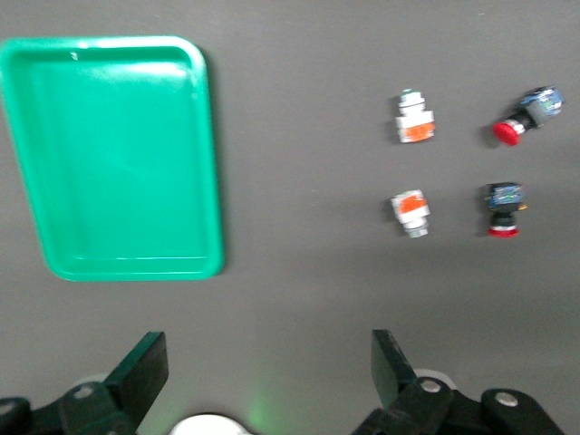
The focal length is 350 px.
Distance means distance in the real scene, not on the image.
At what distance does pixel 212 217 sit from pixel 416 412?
434 mm

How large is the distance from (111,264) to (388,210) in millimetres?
432

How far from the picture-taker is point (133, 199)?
1.699 feet

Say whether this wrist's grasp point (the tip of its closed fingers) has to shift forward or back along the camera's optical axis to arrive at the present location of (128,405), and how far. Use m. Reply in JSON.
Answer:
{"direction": "back", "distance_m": 0.047}

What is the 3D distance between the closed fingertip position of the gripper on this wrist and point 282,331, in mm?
440

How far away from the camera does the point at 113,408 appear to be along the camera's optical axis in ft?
0.311

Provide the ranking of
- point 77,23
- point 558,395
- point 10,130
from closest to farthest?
point 77,23
point 10,130
point 558,395

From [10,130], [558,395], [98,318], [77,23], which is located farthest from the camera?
[558,395]

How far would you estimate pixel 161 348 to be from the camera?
0.146 m

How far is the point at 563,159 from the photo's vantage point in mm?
494

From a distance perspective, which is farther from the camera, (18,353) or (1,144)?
(18,353)

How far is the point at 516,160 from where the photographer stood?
0.495m

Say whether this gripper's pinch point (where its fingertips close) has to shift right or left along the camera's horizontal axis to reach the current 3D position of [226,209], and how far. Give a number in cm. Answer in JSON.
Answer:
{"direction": "left", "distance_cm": 8.9}

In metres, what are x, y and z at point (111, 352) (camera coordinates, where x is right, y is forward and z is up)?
(-0.315, 0.606, -0.229)

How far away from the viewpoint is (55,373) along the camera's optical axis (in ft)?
2.042

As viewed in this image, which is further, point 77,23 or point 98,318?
point 98,318

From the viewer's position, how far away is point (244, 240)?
0.537 meters

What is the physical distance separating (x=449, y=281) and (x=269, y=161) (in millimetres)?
340

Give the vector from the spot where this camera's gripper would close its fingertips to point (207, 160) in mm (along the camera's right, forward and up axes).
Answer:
(-103, 305, 143)

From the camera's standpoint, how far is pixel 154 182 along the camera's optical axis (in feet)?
1.671

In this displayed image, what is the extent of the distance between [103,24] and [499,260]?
65.4 centimetres

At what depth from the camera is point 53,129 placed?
48.8 centimetres

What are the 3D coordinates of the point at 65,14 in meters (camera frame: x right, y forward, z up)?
(-0.290, 0.445, 0.264)

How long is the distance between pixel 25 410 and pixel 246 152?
0.425 metres

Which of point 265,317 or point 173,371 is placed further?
point 173,371

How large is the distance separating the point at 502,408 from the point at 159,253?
20.56 inches

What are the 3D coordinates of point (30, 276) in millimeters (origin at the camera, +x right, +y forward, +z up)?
(-423, 561, -90)
